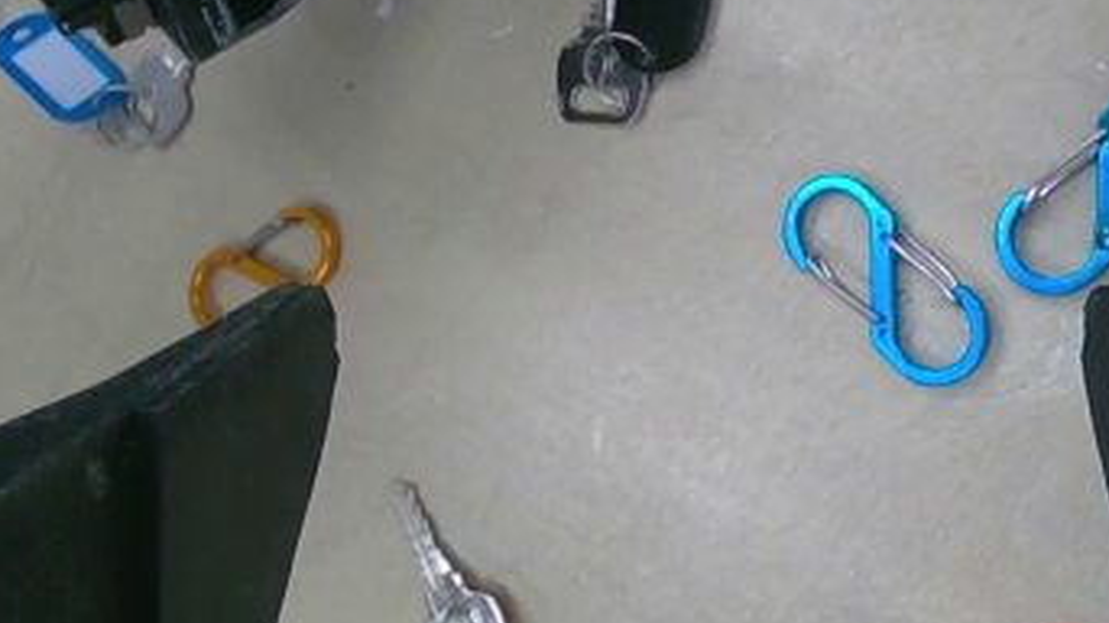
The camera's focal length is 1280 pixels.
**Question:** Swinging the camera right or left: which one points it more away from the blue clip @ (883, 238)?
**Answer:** left

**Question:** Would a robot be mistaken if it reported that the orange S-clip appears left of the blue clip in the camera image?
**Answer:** no

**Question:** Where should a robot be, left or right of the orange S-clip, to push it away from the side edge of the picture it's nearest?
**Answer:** left

